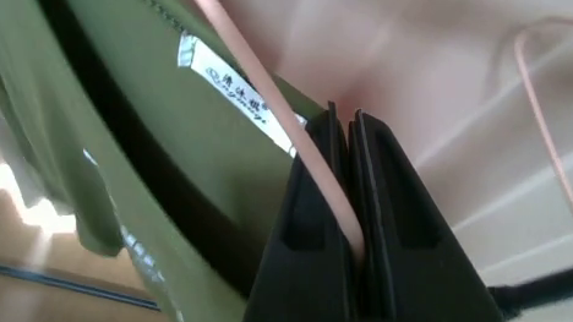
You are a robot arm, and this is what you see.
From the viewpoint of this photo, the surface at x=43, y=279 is 89.0 centimeters away.
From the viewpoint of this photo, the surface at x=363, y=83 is 48.5 centimeters away.
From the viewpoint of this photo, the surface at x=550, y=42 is 39.0 centimeters away.
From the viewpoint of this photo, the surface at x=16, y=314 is 85.4 centimeters away.
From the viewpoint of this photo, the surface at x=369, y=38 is 42.3 centimeters away.
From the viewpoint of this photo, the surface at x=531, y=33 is 38.4 centimeters away.
